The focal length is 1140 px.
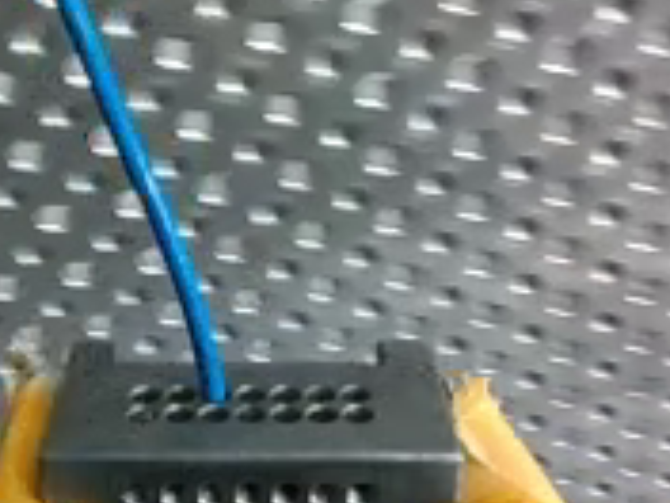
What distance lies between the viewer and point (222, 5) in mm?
237

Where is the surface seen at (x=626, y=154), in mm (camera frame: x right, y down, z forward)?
(67, -22, 273)

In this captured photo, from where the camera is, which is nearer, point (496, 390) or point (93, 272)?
point (93, 272)

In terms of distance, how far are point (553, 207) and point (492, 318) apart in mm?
42

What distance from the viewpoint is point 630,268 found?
300 mm

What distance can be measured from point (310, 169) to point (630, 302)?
3.82 inches

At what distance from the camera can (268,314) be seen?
301mm

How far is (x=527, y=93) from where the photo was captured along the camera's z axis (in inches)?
10.27

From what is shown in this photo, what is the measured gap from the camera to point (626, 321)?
1.031 feet

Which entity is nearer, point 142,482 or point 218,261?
point 142,482

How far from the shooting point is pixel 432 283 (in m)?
0.298

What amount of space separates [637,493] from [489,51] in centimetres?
18.3

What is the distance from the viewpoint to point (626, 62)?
25.5 cm

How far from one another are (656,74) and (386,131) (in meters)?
0.059

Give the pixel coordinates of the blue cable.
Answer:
(108, 89)

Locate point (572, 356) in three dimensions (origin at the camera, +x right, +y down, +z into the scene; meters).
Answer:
(0.065, 0.029, 0.324)

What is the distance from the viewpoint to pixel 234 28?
0.239m

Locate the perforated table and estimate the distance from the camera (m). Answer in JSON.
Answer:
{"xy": [652, 150], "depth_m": 0.273}

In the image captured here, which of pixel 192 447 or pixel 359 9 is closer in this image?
pixel 192 447
